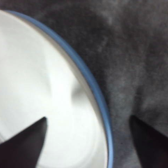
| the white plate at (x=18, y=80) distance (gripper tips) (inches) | 4 |
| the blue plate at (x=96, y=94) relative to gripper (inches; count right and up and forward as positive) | [+0, +1, -1] |
